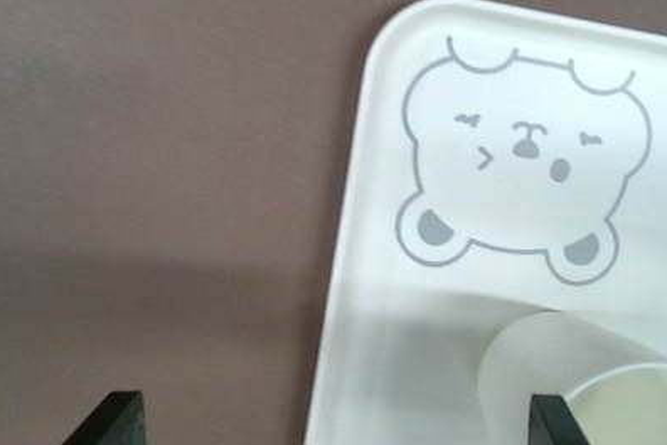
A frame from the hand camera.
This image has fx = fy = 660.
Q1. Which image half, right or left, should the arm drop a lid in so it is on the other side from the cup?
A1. left

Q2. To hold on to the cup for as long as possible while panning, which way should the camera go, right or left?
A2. right

